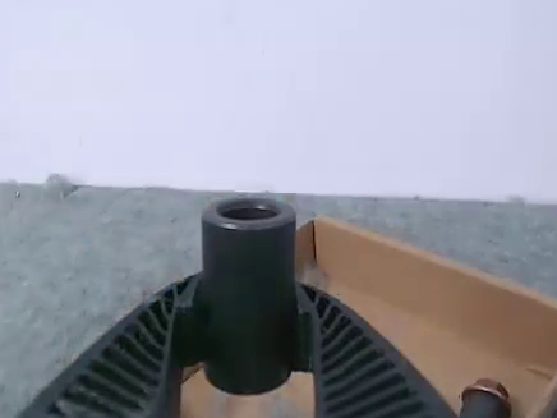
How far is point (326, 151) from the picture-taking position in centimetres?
45.3

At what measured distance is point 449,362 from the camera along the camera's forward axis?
28.8 cm

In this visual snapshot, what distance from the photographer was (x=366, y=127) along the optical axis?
432mm

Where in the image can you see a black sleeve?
(249,248)

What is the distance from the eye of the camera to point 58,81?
0.493 meters

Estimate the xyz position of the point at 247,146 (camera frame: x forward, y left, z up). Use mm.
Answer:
(473, 26, 52)

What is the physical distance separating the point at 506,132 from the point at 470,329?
166 millimetres

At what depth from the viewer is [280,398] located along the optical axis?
0.284 m

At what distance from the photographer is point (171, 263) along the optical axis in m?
0.408

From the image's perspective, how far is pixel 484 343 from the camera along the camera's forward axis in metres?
0.293

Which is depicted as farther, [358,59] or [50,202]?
[50,202]

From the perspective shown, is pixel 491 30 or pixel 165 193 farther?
pixel 165 193

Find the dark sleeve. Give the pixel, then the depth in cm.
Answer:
(249, 288), 11.0 cm

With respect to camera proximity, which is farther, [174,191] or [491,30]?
[174,191]

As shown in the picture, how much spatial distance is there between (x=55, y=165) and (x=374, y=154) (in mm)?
302

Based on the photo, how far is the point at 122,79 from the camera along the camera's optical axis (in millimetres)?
474

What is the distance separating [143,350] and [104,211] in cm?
41.4

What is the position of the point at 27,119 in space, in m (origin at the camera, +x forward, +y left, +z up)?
(0.525, 0.228, 0.082)

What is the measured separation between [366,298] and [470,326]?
0.204 feet
